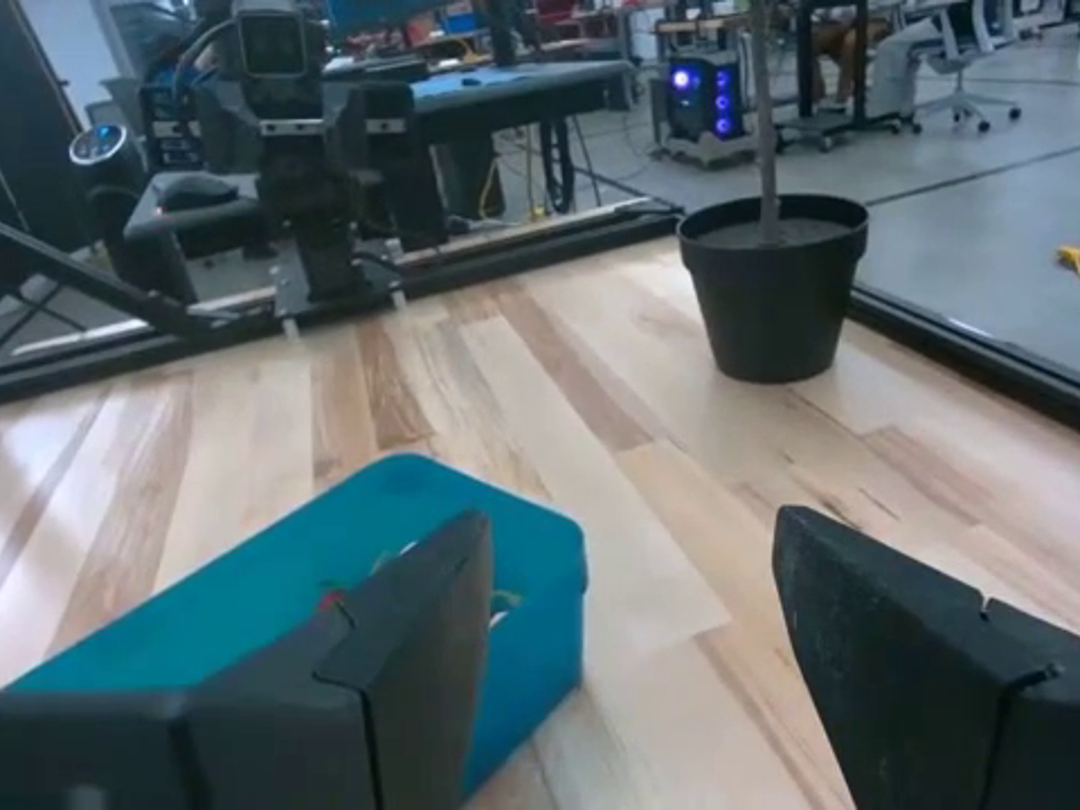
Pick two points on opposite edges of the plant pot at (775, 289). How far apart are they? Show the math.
Actual size ≈ 9.6 cm
Opposite edges: (696, 289), (849, 289)
Size in the image = 849 - 696 = 153 px
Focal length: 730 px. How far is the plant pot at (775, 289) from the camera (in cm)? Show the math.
Distance = focal length * actual size / size in the image = 730 * 9.6 / 153 = 45.8 cm
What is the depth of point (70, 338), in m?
0.73
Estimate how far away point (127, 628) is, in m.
0.27
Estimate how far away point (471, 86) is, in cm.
113.2
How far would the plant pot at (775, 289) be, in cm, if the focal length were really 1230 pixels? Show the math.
Distance = focal length * actual size / size in the image = 1230 * 9.6 / 153 = 77.2 cm
